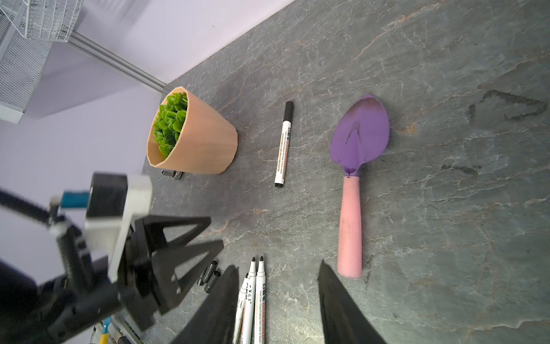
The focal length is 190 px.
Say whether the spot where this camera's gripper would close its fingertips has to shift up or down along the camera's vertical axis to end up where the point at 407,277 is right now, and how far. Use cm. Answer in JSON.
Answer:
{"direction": "down", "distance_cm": 5.4}

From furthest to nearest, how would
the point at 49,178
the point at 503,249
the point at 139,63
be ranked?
the point at 139,63 > the point at 49,178 > the point at 503,249

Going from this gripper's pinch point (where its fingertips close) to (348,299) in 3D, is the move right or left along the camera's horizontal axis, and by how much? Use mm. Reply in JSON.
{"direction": "right", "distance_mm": 26}

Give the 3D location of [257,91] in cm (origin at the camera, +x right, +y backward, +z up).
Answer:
(-4.4, -40.3, 14.5)

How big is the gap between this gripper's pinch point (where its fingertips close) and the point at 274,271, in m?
0.207

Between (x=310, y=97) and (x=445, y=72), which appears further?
(x=310, y=97)

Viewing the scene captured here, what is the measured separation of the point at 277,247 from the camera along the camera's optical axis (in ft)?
0.936

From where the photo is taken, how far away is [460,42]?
0.212m

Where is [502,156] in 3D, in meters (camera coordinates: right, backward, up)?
(0.201, -0.173, 0.008)

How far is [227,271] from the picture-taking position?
0.275 ft

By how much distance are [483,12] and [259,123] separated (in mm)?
316

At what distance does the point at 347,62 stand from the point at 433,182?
195mm

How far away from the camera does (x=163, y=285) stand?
0.195 metres

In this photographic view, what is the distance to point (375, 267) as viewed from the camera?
0.209 metres

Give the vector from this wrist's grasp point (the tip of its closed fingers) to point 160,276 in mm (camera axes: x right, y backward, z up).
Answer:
(-116, -98, -53)

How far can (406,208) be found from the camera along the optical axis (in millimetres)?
205

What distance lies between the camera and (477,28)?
20.6 centimetres

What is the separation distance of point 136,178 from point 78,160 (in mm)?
622

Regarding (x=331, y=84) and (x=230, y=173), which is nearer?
(x=331, y=84)

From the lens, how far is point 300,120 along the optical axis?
31.7 centimetres

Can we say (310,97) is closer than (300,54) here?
Yes

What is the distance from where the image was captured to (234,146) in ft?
1.250

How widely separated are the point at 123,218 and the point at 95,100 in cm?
69.5

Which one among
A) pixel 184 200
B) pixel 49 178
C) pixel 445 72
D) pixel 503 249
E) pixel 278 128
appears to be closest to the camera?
pixel 503 249

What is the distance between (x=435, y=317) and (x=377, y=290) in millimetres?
47

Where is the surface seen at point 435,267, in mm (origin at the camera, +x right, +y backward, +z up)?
(147, -181, -90)

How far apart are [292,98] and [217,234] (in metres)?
0.276
